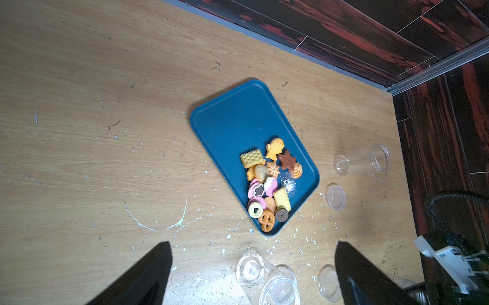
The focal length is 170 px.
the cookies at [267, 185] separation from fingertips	0.271 m
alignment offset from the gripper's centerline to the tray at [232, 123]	left 0.040 m / down 0.031 m
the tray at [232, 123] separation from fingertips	0.324 m
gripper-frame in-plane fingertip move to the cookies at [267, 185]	right 0.037 m / down 0.131 m
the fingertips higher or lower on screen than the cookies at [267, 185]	lower
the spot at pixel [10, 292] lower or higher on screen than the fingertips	lower
